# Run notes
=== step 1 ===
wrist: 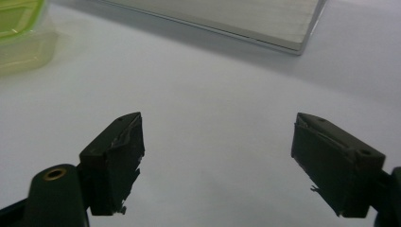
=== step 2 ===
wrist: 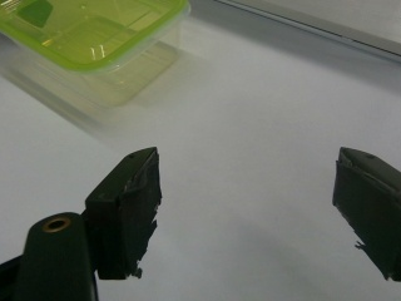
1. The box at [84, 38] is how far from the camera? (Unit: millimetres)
About 274mm.
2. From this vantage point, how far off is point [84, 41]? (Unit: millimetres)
About 272mm.
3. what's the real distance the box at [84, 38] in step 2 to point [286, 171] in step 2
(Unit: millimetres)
About 232mm.
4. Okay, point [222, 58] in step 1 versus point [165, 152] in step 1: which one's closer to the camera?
Point [165, 152] in step 1.
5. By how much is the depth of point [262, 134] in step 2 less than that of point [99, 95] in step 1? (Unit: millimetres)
32mm.
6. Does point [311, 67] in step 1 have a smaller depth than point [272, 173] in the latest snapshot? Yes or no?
No.
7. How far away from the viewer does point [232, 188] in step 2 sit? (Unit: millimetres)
About 171mm.
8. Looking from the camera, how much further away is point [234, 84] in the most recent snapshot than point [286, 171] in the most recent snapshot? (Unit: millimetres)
About 49mm.
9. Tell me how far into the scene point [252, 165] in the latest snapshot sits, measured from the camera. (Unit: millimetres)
About 179mm.
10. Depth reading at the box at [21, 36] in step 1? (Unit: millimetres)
About 222mm.
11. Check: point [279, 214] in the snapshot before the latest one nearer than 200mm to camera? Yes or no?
Yes.
